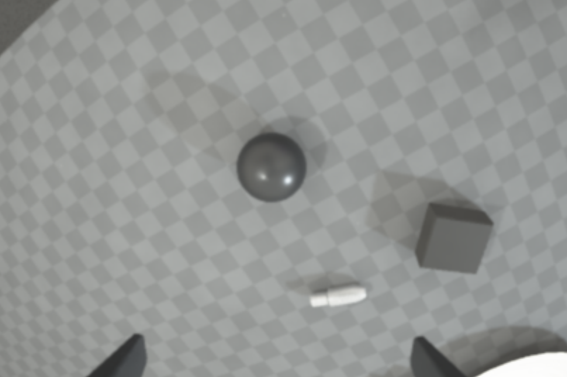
**With depth held fixed, what translation aligns the gripper with the ball at x=272, y=168 (cm)?**
Left 0.4 cm; up 1.3 cm

**Is the closest approach of the TCP's axis to the plug at x=338, y=296 within 5 cm? Return a boolean.**
False

**What is the distance that the fingertips are from the block at x=453, y=238 (cm)?**
20.0 cm

**Give the straight-line distance between the spot at x=255, y=300 and the tool tip. Give it in cm.**
23.2 cm

**what sideways move puts the gripper in line with the spot at x=348, y=291 (cm)?**
Right 4.8 cm

**How much more forward travel do the fingers need to be level with the plug at x=338, y=296 (cm)?**
18.6 cm

**In gripper-forward terms, how far away is the ball at x=272, y=168 from the tips (cm)?**
15.1 cm

